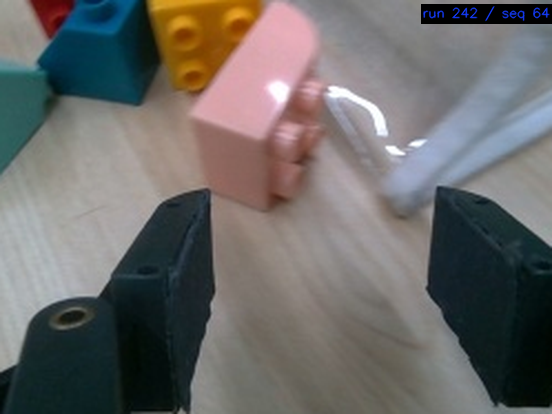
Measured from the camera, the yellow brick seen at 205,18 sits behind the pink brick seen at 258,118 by three centimetres.
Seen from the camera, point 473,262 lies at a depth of eight centimetres.
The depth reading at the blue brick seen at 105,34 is thirteen centimetres.
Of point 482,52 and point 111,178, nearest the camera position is point 111,178.
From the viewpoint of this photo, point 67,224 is thirteen centimetres away.
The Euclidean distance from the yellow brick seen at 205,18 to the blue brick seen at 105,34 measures three centimetres.
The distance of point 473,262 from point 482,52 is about eleven centimetres.
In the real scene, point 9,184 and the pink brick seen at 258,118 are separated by eight centimetres, point to point.
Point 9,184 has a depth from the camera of fourteen centimetres.
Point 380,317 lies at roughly twelve centimetres from the camera.
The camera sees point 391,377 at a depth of eleven centimetres.
